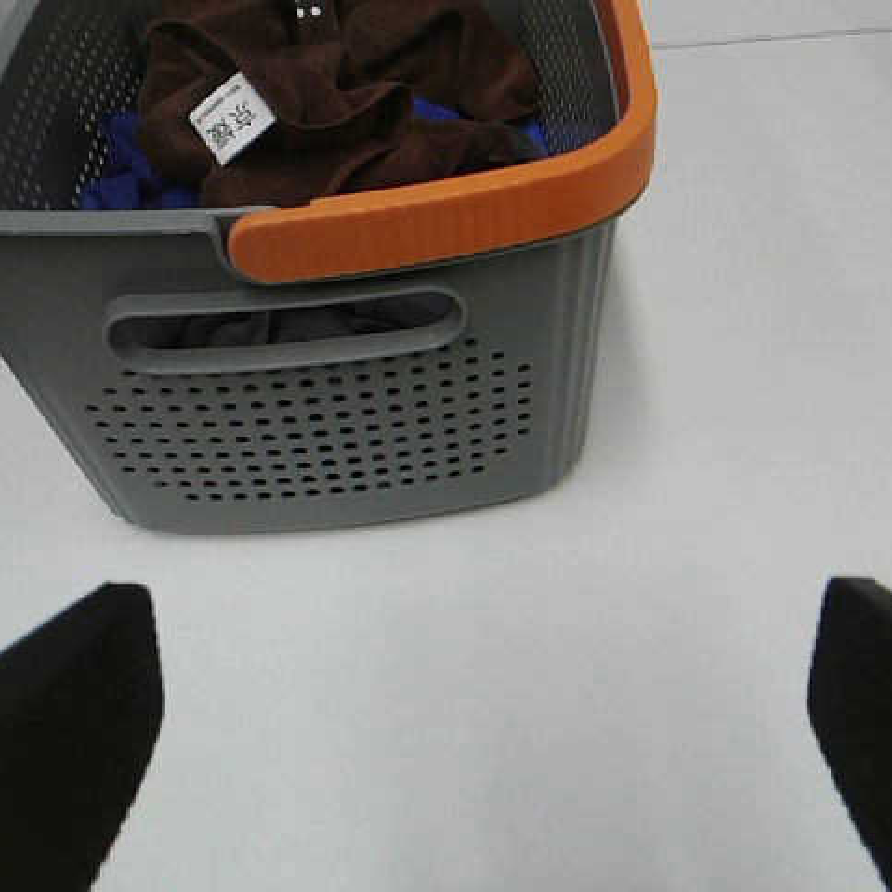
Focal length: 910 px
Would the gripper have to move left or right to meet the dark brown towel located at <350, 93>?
Left.
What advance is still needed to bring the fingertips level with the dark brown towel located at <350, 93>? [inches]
The dark brown towel located at <350, 93> is 14.2 in ahead.
